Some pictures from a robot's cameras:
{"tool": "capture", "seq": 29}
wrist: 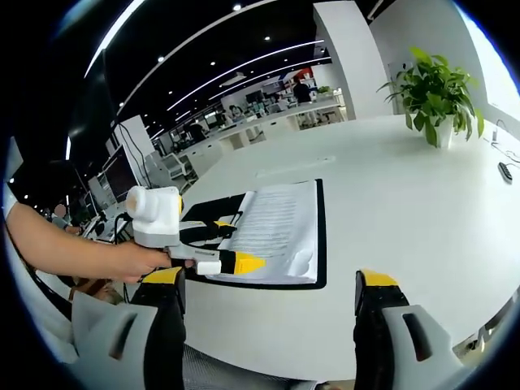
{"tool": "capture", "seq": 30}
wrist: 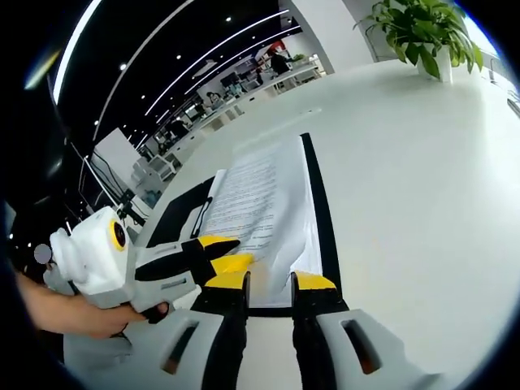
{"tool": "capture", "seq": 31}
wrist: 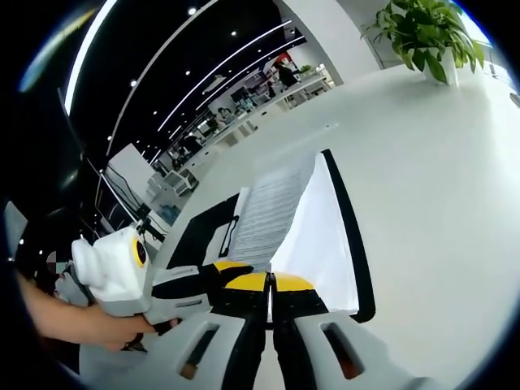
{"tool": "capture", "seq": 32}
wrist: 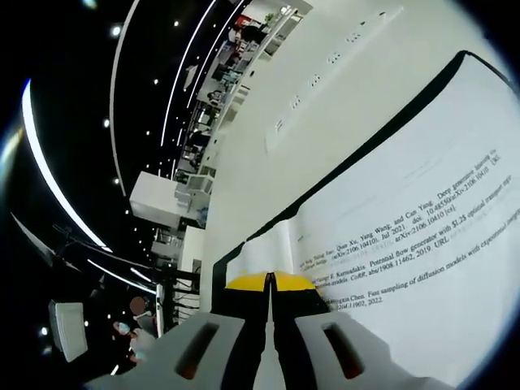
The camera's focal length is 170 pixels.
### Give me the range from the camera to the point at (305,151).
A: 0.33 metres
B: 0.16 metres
B

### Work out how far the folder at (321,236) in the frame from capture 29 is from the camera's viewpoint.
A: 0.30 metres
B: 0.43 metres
A

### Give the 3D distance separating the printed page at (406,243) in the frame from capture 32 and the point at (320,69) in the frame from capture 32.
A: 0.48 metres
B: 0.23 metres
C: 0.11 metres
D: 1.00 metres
B

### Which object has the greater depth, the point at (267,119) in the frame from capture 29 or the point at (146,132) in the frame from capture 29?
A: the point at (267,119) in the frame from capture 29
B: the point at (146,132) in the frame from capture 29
B

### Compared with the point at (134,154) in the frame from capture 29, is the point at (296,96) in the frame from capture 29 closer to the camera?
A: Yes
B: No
B

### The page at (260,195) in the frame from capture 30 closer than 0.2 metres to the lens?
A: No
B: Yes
A

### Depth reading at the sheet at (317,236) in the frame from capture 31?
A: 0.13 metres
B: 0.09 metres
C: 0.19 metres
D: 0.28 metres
C

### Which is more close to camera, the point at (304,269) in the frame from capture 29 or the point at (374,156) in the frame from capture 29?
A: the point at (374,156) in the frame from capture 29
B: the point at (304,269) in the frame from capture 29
B

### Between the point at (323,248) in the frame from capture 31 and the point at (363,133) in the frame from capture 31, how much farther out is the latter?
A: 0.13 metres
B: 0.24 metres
A

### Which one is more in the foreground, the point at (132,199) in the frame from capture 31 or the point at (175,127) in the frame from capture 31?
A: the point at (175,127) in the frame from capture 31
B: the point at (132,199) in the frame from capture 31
B

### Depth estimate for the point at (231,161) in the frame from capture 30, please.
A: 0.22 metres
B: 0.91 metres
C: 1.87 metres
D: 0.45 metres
D

